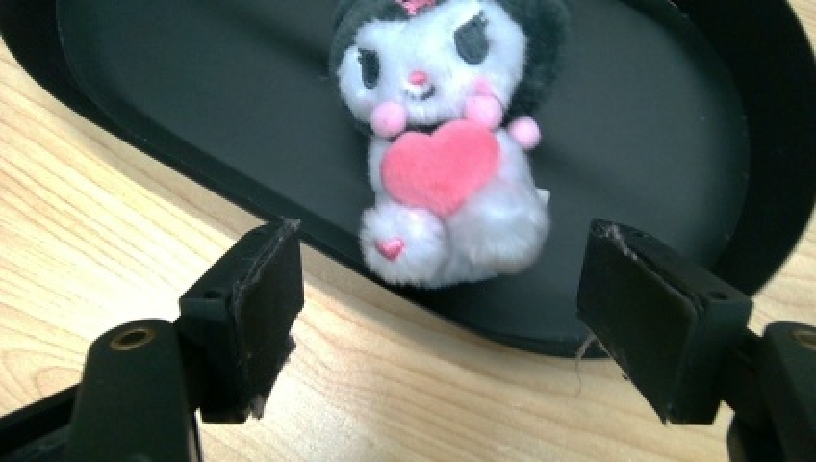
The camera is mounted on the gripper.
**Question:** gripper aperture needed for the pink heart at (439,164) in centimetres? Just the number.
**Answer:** 2.9

